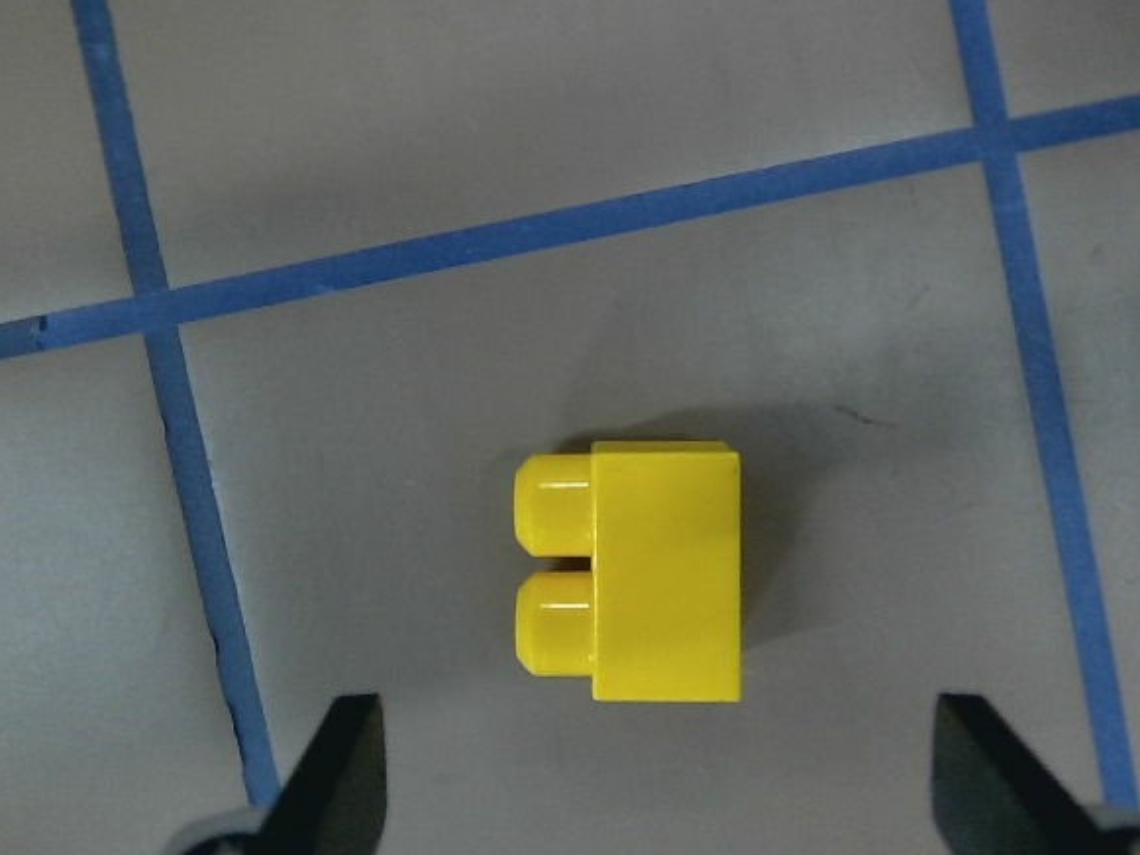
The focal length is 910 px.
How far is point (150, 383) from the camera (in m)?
0.26
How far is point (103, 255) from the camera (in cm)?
25.4
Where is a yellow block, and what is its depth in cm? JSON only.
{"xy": [644, 620], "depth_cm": 22.6}
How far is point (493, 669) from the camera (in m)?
0.26
